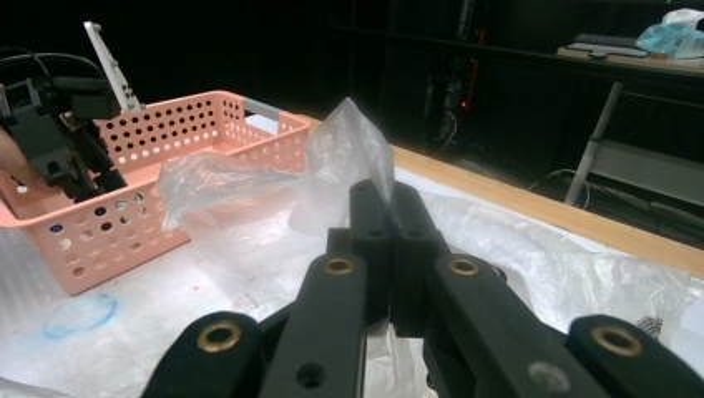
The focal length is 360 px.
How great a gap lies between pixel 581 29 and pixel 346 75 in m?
1.012

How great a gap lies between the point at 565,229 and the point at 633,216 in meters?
1.391

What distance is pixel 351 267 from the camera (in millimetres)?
71

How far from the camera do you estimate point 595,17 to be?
4.788 feet

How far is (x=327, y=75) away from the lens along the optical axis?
4.827 feet

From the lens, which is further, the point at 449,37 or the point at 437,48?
the point at 449,37

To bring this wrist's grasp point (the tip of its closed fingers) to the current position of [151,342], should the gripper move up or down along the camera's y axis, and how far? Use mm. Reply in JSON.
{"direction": "down", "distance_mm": 99}

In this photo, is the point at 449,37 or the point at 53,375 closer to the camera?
the point at 53,375

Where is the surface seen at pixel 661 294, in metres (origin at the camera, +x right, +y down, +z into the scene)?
(0.253, 0.078, 0.292)

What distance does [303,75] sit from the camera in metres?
1.507

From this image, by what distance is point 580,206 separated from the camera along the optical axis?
152.0 cm

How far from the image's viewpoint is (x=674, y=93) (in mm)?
1212

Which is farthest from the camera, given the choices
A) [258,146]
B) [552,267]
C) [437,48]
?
[437,48]

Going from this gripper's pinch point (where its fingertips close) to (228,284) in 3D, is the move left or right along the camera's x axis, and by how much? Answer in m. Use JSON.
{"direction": "left", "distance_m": 0.116}

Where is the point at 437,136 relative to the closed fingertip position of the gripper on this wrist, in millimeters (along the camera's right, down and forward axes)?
(453, -339, 1825)

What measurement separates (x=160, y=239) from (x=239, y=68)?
1.115 m

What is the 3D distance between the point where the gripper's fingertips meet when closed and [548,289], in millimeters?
253

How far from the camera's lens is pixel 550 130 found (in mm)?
1570

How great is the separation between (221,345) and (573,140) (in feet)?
5.702

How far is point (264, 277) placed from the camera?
0.320 metres

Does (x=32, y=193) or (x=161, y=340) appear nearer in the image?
(x=161, y=340)

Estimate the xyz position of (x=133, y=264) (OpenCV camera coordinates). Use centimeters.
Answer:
(-19.7, 6.0, 32.5)

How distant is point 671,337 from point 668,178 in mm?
1394

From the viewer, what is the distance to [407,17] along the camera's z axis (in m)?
1.558

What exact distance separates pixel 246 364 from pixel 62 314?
320 millimetres

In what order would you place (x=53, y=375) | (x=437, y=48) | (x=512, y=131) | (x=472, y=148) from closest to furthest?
(x=53, y=375), (x=437, y=48), (x=512, y=131), (x=472, y=148)

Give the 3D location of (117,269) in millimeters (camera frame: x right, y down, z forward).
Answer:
(-206, 62, 315)
